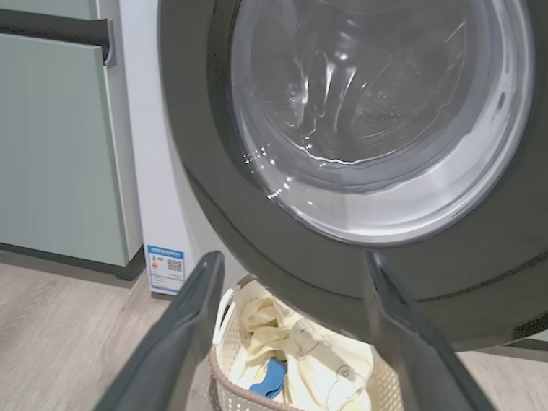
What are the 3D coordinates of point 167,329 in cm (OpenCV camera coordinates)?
(-2.4, 2.8, 8.1)

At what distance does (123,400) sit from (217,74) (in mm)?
421

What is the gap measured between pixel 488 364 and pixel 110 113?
805 mm

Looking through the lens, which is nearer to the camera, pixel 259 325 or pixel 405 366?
pixel 405 366

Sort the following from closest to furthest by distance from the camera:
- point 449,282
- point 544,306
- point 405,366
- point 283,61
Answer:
point 405,366 < point 544,306 < point 449,282 < point 283,61

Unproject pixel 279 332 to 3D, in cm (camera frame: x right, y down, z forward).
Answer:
(0.8, 20.1, 55.0)

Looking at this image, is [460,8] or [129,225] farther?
[129,225]

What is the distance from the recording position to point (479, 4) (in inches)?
14.50

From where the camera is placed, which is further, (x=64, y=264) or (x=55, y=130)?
(x=64, y=264)

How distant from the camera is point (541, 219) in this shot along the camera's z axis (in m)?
0.225

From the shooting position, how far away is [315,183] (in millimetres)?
525

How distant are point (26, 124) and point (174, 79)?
27.3 centimetres

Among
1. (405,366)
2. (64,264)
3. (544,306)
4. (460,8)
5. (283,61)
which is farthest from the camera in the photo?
(64,264)

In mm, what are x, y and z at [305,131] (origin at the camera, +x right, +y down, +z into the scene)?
(44, -102, 497)

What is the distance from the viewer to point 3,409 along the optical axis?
0.527 meters

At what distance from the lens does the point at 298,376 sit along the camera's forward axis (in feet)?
1.572

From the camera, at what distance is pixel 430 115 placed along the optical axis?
44.6 cm

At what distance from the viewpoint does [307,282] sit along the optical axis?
40.0 cm

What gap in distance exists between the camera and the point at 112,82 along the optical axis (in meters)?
0.494

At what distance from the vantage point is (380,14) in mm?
398

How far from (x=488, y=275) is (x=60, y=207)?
2.106ft

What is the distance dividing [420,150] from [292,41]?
222 mm

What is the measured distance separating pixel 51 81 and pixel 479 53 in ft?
1.808
